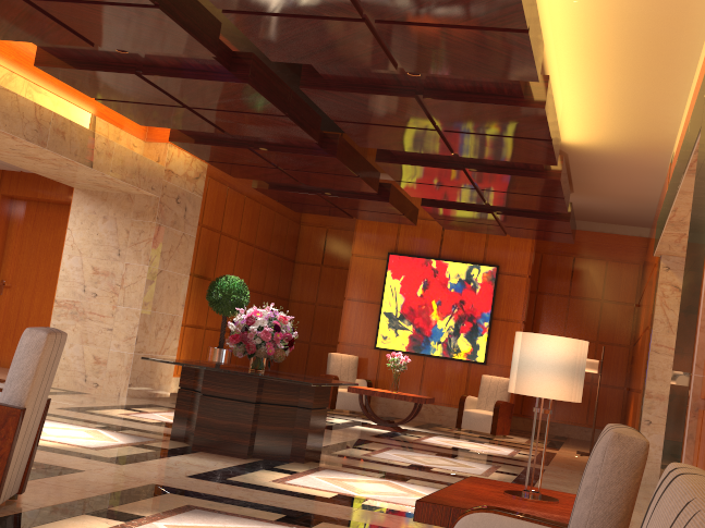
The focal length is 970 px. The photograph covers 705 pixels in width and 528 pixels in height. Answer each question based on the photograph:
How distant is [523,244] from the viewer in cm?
1664

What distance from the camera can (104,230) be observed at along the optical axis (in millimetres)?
13421

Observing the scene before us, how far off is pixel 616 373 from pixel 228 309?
764cm

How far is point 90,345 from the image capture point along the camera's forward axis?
13258 millimetres

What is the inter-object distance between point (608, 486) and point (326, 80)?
6249 millimetres

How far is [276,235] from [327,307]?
197 centimetres

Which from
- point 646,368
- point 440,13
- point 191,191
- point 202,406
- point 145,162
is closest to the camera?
point 440,13

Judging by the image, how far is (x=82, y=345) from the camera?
43.6ft

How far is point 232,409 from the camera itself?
851 centimetres

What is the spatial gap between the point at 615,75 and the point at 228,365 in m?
4.84

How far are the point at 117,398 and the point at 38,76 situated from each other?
424cm

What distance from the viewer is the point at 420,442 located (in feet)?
41.2

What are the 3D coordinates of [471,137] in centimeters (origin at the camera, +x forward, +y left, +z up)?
(939, -116, 123)

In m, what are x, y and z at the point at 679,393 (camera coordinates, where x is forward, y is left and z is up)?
(4.93, -1.69, -0.67)

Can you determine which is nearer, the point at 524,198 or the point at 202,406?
the point at 202,406

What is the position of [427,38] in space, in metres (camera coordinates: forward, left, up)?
(6.69, -0.52, 1.56)

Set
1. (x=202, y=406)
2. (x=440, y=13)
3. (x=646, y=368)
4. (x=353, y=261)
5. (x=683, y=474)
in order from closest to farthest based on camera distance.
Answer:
(x=683, y=474) < (x=440, y=13) < (x=202, y=406) < (x=646, y=368) < (x=353, y=261)

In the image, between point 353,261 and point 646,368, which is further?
point 353,261

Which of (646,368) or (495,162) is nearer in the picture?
(495,162)

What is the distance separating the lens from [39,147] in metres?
10.6

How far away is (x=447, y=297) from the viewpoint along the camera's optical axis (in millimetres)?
16799

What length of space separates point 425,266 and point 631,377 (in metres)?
4.05

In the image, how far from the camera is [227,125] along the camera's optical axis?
1059 centimetres
